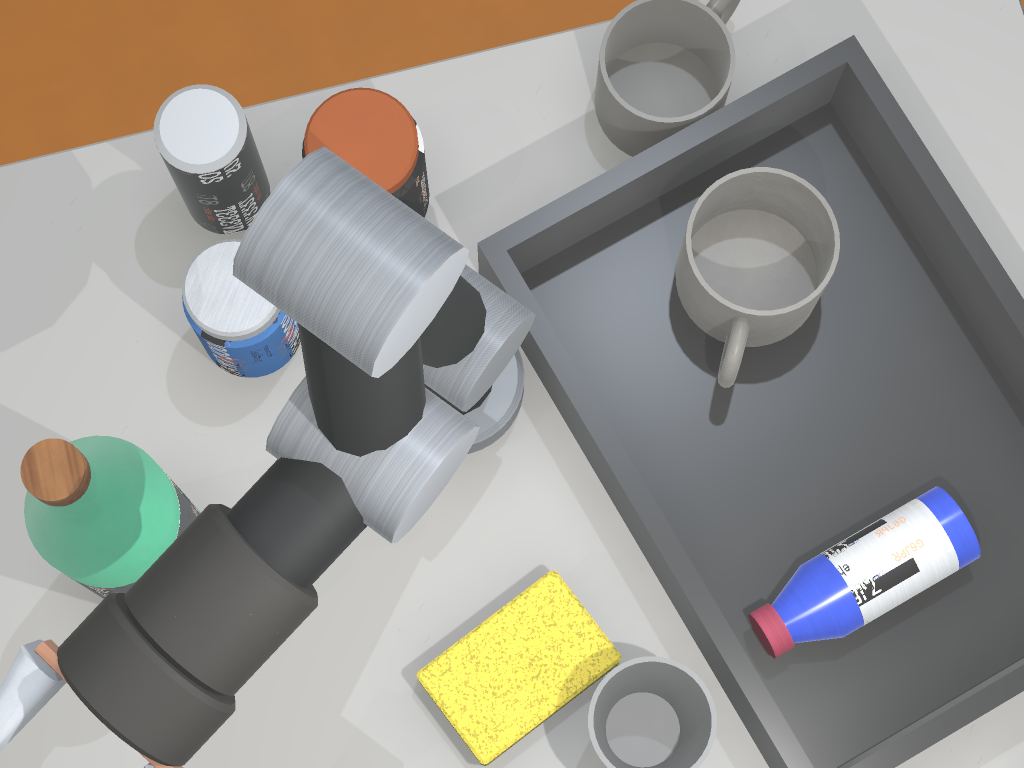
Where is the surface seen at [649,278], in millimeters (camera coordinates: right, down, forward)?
(85, -65, 1358)

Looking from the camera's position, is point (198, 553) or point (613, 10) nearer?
point (198, 553)

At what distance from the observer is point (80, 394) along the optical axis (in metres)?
1.345

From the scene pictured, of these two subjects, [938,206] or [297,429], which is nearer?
[297,429]

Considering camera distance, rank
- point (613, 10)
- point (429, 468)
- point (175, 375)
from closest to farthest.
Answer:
1. point (429, 468)
2. point (175, 375)
3. point (613, 10)

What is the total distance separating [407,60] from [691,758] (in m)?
1.104

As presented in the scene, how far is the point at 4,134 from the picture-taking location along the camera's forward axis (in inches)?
84.98

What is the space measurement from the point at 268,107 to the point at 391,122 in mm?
150

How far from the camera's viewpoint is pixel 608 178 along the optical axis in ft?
4.254

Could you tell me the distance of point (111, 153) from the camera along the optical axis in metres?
1.378

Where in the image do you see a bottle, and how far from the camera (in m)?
[101, 510], 1.089 m

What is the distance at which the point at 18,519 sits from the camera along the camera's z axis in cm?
132.9

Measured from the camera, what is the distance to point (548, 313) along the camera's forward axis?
1354 millimetres

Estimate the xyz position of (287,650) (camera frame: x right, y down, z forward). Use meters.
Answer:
(-0.134, 0.159, 1.313)

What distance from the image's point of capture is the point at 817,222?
4.313 feet

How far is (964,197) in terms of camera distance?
1373mm

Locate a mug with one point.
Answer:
[755, 260]

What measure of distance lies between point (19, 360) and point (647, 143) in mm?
408

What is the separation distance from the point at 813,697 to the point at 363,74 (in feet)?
3.443
